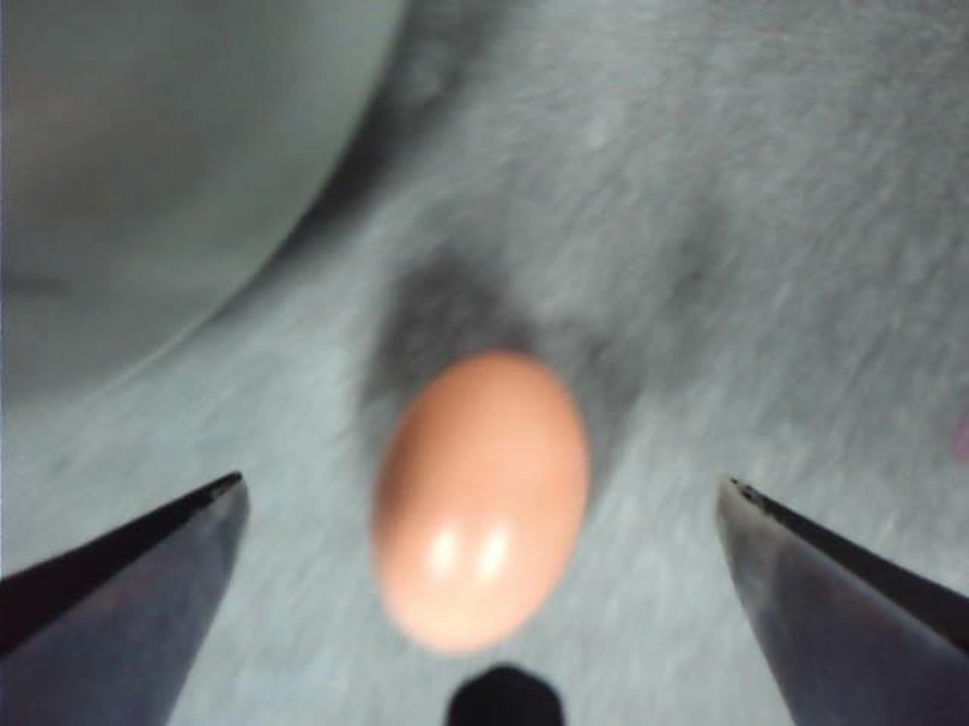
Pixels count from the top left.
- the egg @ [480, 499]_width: 4.1 centimeters
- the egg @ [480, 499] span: 6.1 centimeters
